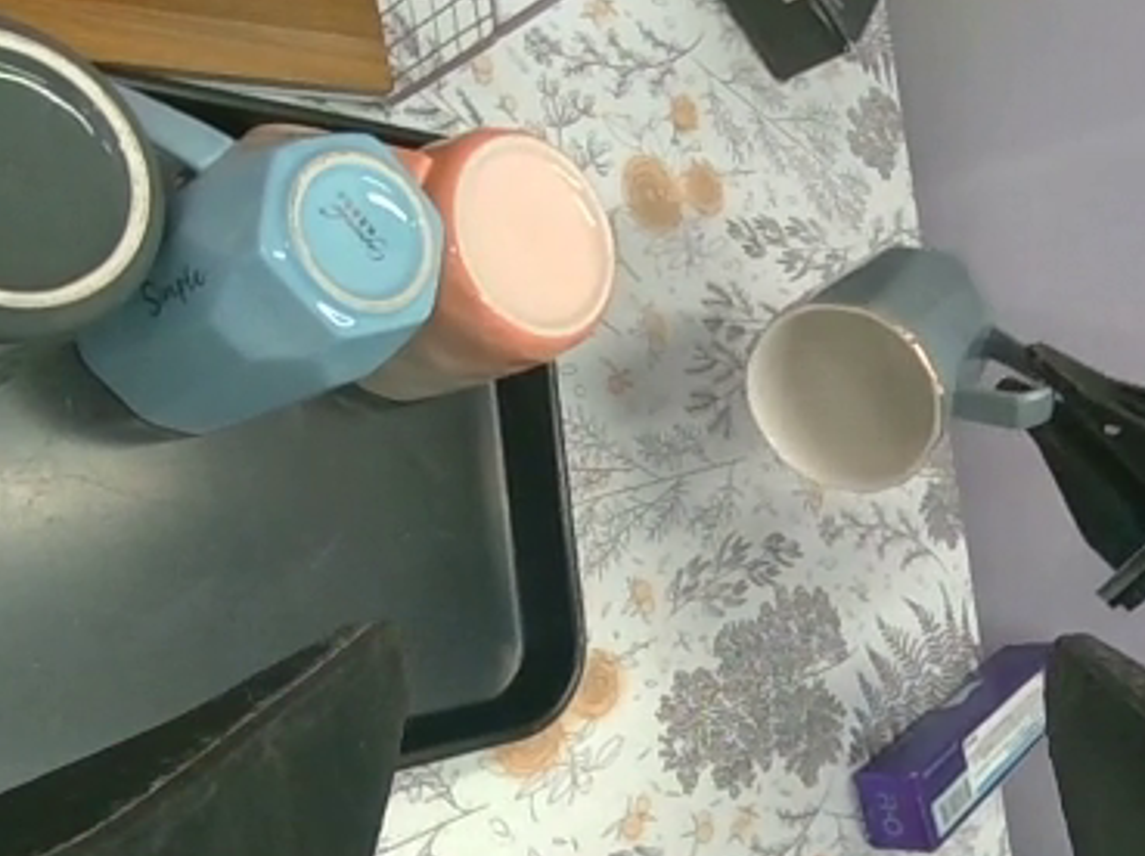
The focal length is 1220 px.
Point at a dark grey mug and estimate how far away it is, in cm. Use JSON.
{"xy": [857, 376], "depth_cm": 48.7}
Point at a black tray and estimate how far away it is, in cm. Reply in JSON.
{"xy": [17, 575], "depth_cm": 37.1}
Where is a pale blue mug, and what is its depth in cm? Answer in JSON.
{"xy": [293, 280], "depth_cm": 33.2}
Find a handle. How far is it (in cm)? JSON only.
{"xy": [181, 134], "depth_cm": 34.6}
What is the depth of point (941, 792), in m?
0.663
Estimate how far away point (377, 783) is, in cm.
14.3
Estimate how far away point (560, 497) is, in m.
0.506
